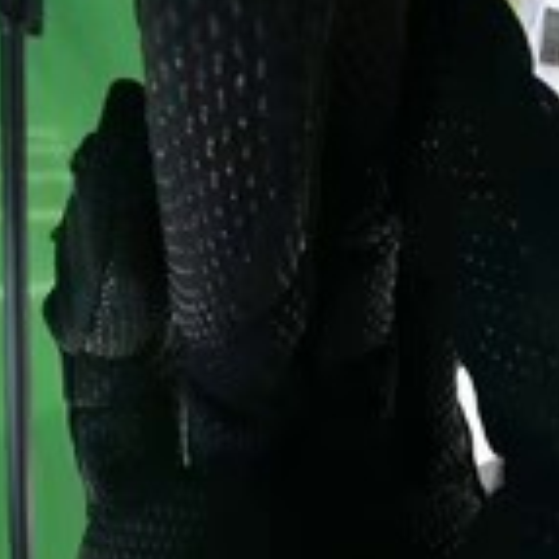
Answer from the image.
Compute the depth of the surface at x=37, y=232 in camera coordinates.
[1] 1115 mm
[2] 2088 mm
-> [1] 1115 mm
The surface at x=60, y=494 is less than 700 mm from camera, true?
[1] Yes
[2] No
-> [2] No
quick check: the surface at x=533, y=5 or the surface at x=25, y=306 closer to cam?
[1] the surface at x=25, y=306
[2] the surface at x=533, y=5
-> [1] the surface at x=25, y=306
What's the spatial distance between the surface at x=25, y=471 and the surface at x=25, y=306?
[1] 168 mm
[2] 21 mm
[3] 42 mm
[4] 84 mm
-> [4] 84 mm
